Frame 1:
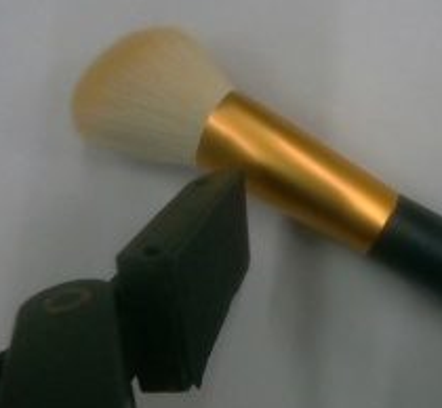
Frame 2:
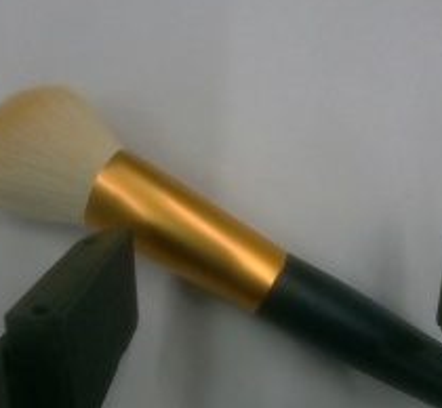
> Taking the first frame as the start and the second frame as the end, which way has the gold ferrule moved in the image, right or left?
left
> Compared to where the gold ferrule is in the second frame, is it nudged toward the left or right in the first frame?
right
